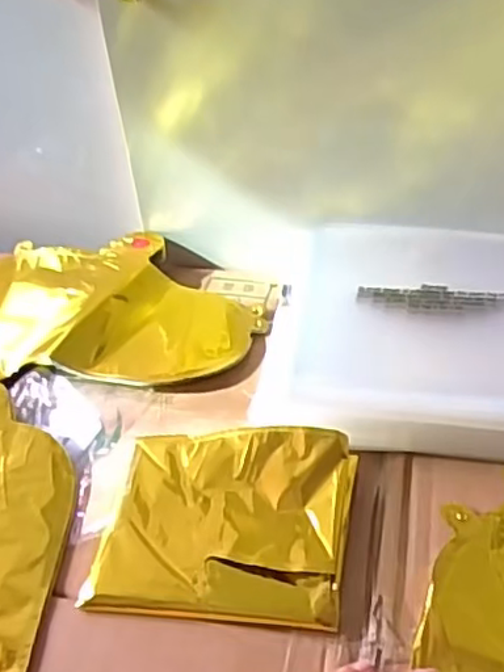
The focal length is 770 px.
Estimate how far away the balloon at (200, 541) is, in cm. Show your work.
Endpoints: (103, 532), (347, 532)
Real size ~ 14.1 cm
Size in pixels = 347 - 103 = 244 px
Distance = focal length * real size / size in pixels = 770 * 14.1 / 244 = 44.5 cm
